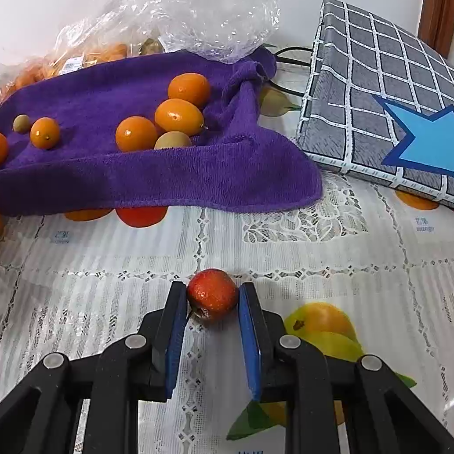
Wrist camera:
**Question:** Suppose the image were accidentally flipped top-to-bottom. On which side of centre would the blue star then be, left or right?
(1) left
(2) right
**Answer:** 2

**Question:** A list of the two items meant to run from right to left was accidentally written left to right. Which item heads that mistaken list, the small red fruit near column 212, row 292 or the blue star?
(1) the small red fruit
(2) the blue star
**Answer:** 1

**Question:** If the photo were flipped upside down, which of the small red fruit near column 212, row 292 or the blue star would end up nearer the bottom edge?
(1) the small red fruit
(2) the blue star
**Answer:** 2

